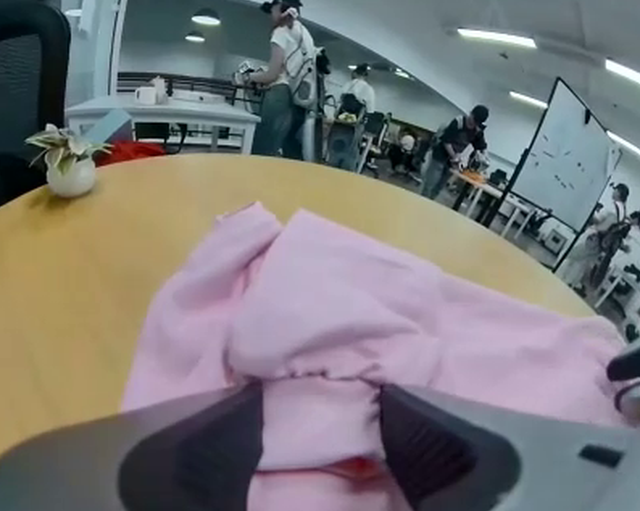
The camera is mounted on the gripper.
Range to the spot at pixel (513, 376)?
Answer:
About 0.129 meters
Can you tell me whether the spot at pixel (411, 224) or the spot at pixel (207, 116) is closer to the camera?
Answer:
The spot at pixel (411, 224)
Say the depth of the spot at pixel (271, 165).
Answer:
About 0.490 meters
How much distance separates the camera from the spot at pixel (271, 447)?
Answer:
About 0.084 meters
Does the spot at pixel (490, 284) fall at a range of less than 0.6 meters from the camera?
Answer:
Yes
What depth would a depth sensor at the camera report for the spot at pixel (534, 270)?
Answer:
About 0.403 meters
